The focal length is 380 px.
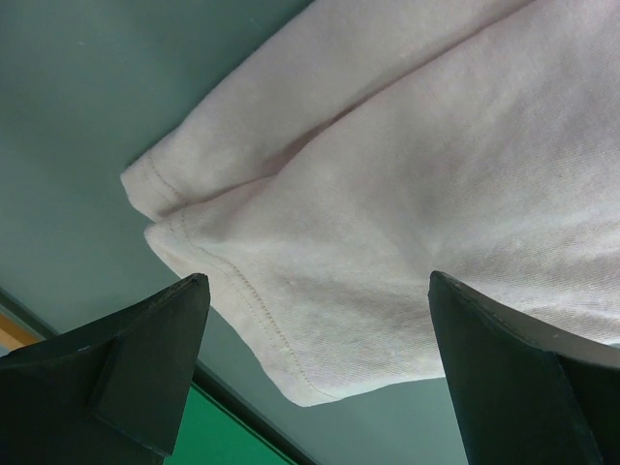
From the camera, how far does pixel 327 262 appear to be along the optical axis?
16.3 centimetres

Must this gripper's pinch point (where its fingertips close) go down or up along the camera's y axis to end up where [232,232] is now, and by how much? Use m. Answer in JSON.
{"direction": "up", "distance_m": 0.019}

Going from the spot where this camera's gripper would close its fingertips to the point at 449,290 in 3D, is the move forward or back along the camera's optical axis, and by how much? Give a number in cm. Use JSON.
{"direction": "back", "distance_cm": 2.5}

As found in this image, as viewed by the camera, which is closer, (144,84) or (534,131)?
(534,131)

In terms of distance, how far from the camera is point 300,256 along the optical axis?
16.4cm

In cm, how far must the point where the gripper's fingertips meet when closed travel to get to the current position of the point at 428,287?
4.5

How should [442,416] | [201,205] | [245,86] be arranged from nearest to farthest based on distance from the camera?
[245,86]
[201,205]
[442,416]

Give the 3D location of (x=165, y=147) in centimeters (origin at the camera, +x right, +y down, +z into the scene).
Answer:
(-6.3, -3.6, 15.8)

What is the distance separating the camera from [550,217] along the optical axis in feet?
0.409

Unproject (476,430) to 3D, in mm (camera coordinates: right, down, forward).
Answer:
(45, 55, 103)

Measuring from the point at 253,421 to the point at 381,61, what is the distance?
0.837ft

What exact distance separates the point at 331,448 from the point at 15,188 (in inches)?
10.26

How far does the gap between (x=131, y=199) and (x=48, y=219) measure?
7.7 centimetres

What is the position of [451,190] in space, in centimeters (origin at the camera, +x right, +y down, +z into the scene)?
(4.8, -1.5, 13.2)

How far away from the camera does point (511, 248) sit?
0.136 meters

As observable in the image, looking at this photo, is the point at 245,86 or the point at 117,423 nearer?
the point at 117,423

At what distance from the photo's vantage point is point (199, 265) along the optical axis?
0.174 metres

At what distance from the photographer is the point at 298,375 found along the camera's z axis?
0.624 ft

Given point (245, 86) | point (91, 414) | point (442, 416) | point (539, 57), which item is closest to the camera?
point (91, 414)

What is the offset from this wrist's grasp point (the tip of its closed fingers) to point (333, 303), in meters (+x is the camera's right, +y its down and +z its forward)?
(0.007, 0.012, 0.021)

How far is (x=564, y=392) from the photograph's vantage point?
0.216 ft

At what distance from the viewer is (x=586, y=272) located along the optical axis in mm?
130

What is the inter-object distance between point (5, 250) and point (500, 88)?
29.2 centimetres

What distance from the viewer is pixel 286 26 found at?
0.413 feet

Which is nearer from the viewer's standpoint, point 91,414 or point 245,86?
point 91,414

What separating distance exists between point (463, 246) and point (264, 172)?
0.083 meters

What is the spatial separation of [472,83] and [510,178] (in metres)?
0.033
